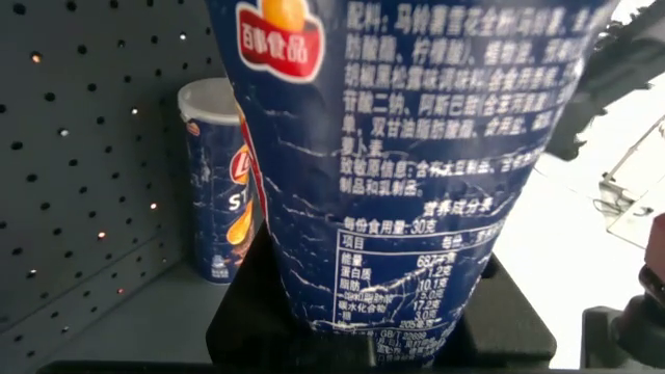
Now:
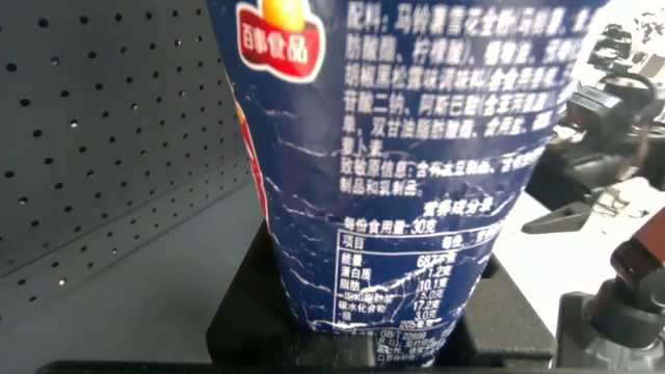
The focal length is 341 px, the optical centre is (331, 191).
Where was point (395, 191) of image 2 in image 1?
moved
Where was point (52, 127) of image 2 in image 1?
[35, 137]
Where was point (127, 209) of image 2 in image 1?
[127, 228]
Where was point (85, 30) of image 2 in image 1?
[74, 21]
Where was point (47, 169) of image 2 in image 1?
[30, 188]
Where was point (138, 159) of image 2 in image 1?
[138, 170]
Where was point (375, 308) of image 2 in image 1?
moved
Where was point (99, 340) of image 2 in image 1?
out of view
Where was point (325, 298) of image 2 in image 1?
on the gripper
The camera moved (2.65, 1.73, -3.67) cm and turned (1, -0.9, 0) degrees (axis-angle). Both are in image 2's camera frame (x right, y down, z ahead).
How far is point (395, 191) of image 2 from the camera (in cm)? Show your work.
Same point in image 1: it moved, so can't triangulate
Depth by eye ≈ 4.8 cm
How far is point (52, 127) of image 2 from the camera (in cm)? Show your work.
Same point in image 1: (35, 137)
Lens distortion: small
With the camera's turn undone = (35, 137) rotated by (-1, 0.9, 0) degrees = (45, 144)
Shift in y = 144 - 127 = 17 px
Pixels from centre = 144 - 191 = -47 px
Depth = (focal length × move down - pixels from centre × move ahead) / shift = (341 × 1.73 - (-47) × (-3.67)) / 17 = (589.93 - 172.49) / 17 = 417.44 / 17 = 24.6 cm
